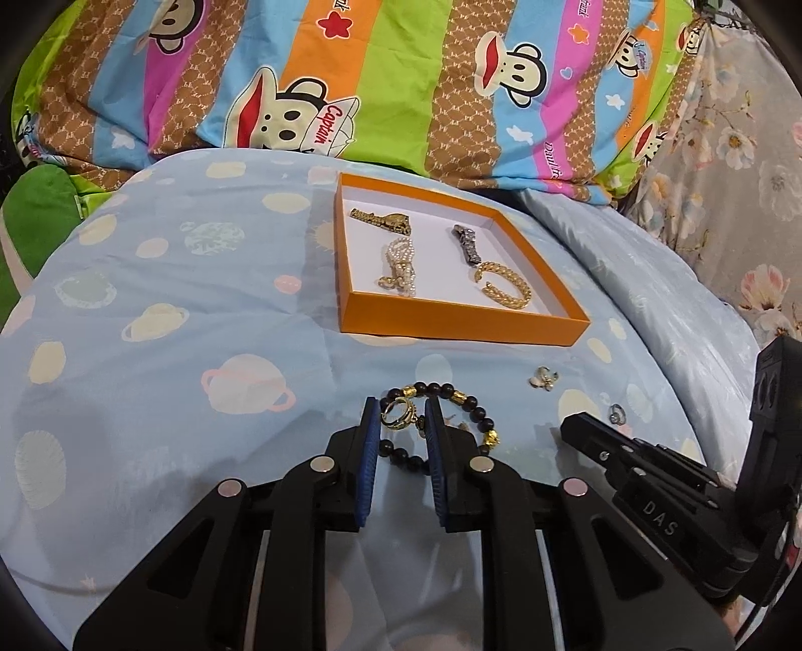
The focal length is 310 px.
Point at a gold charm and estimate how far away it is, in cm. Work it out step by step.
Location: (394, 222)
Edges: (351, 210), (410, 226)
Size in the image = √((410 - 351)² + (226 - 210)²) = 61 px
Actual size ≈ 6.2 cm
Distance from the camera = focal length · actual size / size in the image = 310 · 6.2 / 61 = 31.5 cm
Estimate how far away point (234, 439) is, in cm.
12.0
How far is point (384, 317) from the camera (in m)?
0.180
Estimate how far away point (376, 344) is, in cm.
18.7
